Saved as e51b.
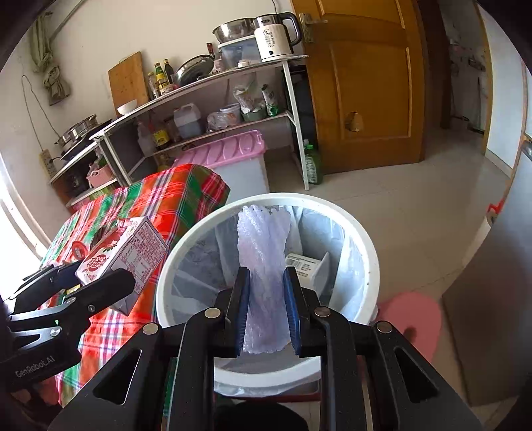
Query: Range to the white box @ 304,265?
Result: 27.5 cm
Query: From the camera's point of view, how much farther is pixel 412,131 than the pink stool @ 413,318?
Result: 58.4 cm
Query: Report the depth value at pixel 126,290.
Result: 10.2 cm
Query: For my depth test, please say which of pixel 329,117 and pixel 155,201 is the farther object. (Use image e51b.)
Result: pixel 329,117
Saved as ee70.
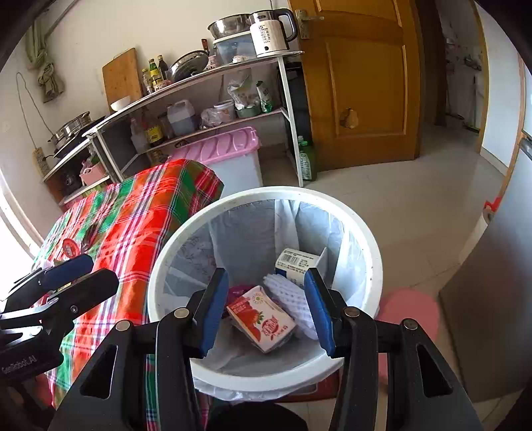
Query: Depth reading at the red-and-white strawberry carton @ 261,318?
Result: 21.8 cm
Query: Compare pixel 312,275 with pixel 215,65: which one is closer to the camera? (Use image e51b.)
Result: pixel 312,275
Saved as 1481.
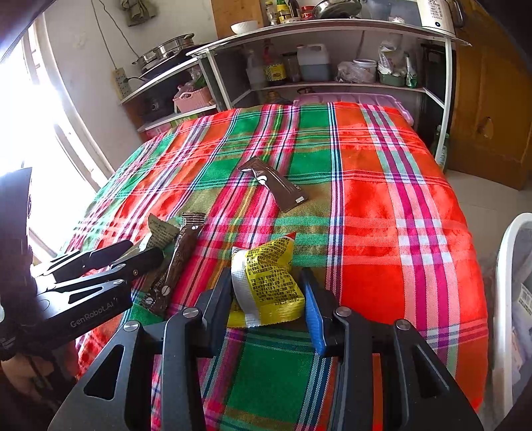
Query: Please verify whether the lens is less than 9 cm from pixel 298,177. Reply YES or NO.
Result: NO
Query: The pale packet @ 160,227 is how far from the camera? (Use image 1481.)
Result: 16.9 cm
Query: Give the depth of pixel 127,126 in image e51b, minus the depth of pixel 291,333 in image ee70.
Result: 79.6 cm
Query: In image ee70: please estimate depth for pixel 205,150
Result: 97.1 cm
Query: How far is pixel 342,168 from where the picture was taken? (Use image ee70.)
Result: 118.6 cm
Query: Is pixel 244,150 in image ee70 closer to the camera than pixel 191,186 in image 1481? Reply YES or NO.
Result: NO
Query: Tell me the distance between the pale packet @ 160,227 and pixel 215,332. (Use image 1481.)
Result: 12.9 cm
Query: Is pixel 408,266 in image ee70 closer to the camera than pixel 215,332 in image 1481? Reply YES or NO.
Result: NO
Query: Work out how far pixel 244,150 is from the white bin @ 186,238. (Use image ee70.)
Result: 71.3 cm
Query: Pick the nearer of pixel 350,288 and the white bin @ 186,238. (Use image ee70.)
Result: pixel 350,288
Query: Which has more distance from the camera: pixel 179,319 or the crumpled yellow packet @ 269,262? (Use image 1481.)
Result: the crumpled yellow packet @ 269,262
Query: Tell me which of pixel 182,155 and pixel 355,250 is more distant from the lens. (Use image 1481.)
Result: pixel 182,155
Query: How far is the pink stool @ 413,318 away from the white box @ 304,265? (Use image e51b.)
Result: 38.3 cm
